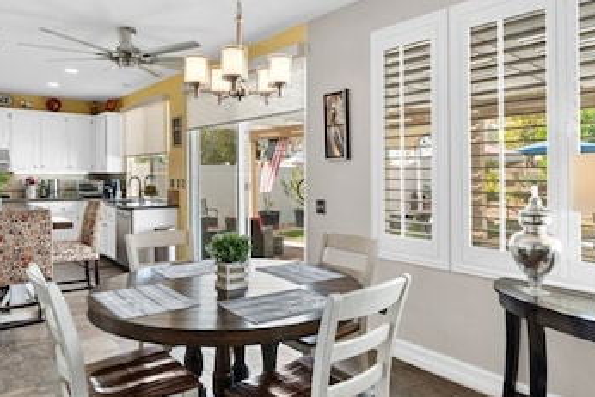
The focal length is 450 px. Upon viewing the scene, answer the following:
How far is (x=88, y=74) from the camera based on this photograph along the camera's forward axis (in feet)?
18.8

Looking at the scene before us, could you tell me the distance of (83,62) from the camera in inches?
199

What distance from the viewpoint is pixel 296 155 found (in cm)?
421

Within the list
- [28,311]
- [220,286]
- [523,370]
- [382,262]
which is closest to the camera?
[220,286]

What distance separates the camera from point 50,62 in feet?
16.7

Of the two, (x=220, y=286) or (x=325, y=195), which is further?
(x=325, y=195)

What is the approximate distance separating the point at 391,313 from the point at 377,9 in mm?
2433

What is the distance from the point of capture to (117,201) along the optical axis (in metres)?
6.55

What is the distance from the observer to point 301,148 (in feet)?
13.4

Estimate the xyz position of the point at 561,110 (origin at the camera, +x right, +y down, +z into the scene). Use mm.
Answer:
(1383, -468, 2396)

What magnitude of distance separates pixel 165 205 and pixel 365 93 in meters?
3.52

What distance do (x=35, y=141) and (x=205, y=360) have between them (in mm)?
5673

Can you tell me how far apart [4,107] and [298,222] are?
553 centimetres

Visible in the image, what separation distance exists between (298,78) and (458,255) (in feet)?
6.73

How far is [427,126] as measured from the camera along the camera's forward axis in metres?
3.03

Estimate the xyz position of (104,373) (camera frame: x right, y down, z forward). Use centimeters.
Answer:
(-82, 73, 193)

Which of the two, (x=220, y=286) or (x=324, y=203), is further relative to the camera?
(x=324, y=203)

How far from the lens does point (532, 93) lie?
2.51 metres

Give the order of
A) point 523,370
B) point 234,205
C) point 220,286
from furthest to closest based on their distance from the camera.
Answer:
point 234,205 > point 523,370 > point 220,286

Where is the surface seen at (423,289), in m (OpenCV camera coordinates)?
(0.85, 0.61, 3.13)

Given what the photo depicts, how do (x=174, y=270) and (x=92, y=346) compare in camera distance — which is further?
(x=92, y=346)

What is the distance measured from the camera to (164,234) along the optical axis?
2.81 m

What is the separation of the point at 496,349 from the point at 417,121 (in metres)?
1.50
